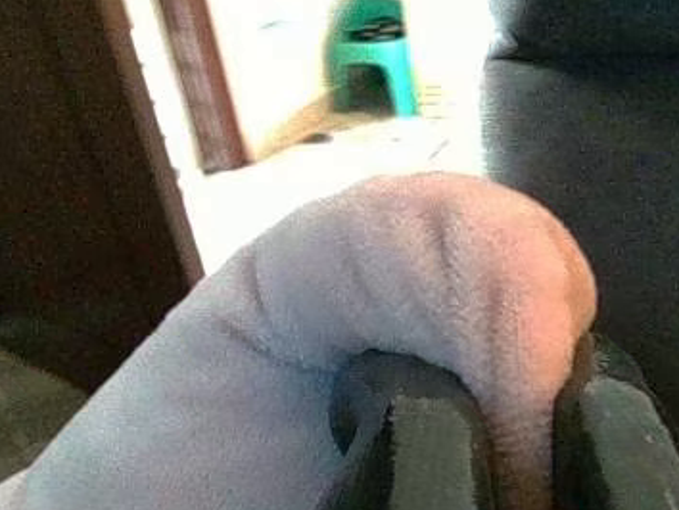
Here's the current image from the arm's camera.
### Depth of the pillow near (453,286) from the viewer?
8.2 centimetres.

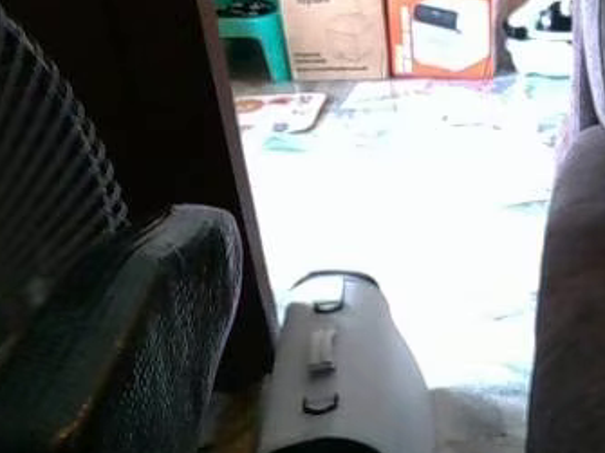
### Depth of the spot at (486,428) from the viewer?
113.6 centimetres.

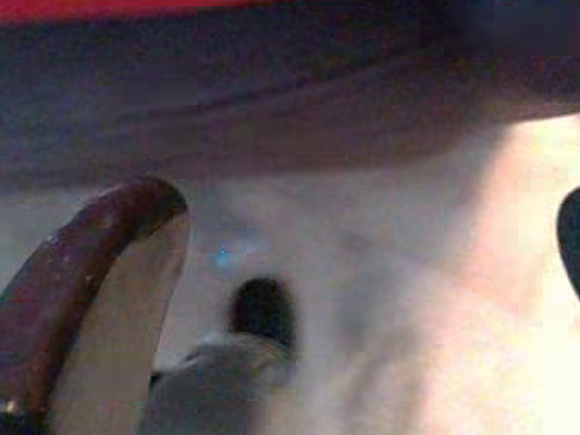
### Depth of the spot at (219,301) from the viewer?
62.8 centimetres.

